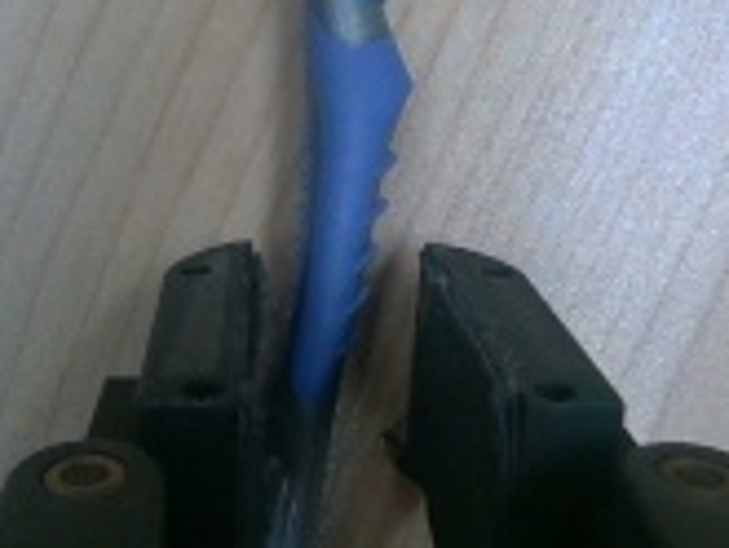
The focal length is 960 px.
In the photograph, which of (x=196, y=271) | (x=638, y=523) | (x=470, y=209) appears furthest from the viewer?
(x=470, y=209)

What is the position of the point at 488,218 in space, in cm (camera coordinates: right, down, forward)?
(1.3, -0.6, 11.1)

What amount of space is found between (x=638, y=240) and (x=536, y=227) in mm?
11

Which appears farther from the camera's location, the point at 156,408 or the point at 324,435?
the point at 324,435

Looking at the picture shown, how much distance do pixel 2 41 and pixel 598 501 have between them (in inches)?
3.13

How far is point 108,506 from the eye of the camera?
66 mm

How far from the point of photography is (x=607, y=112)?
0.111 meters

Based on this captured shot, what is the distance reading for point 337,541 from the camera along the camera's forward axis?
11.2 centimetres

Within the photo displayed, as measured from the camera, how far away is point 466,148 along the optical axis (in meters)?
0.110

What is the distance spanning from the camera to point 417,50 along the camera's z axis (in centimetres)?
10.9

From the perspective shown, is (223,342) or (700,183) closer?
(223,342)

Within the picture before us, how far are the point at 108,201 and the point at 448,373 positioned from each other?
46 mm

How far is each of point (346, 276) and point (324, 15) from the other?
24 millimetres

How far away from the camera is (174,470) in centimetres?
7.2

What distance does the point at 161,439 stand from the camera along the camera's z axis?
7.1 cm

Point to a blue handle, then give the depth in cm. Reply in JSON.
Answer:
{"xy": [337, 183], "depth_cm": 8.9}

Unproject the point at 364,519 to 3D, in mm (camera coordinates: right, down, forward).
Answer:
(0, 29, 112)

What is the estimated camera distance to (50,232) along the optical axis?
4.22 inches
